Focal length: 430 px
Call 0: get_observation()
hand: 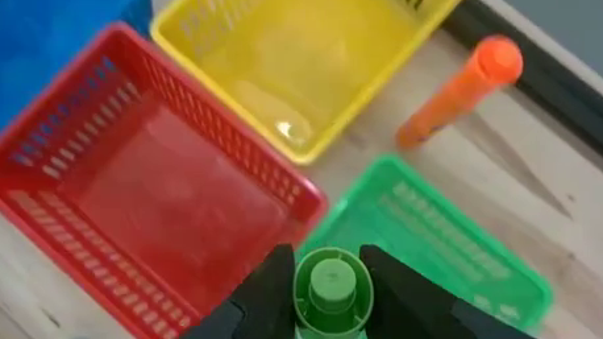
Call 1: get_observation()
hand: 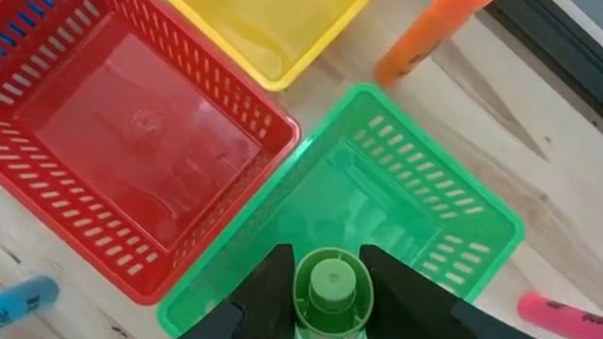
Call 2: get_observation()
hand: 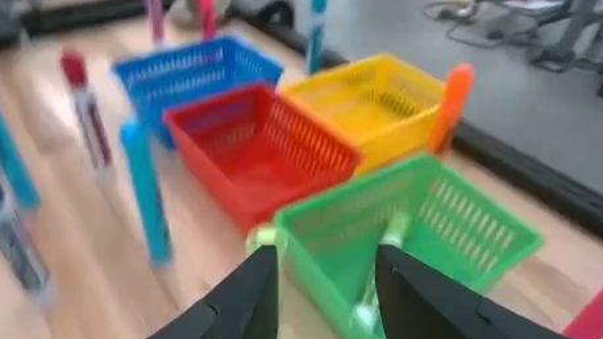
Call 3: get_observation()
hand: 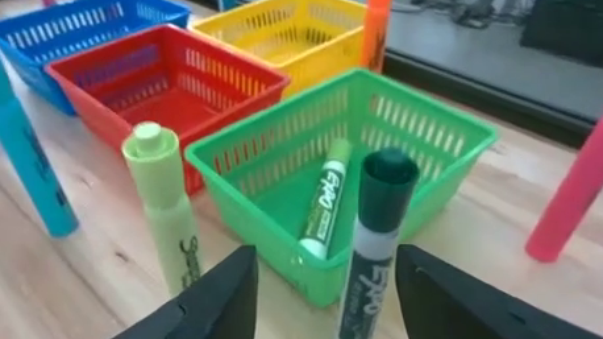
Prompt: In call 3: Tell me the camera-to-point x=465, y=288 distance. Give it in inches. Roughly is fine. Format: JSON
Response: {"result_in": 3}

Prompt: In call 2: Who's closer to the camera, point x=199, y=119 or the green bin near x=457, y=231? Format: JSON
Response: {"result": "green bin near x=457, y=231"}

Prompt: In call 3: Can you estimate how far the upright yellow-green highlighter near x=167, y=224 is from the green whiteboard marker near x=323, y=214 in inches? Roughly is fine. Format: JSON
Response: {"result_in": 5}

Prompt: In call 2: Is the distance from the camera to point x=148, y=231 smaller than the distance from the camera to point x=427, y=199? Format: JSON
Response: {"result": true}

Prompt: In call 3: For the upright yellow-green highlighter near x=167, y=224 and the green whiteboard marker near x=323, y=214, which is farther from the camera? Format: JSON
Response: {"result": "green whiteboard marker"}

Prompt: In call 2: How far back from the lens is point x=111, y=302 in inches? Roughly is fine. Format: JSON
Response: {"result_in": 11}

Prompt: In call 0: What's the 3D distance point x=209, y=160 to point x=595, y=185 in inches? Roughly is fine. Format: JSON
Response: {"result_in": 10}

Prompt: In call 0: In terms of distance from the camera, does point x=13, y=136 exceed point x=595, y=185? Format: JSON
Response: {"result": false}

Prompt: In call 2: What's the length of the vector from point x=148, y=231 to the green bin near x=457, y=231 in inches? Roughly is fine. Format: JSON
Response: {"result_in": 9}

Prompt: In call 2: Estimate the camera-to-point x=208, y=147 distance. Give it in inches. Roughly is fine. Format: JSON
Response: {"result_in": 17}

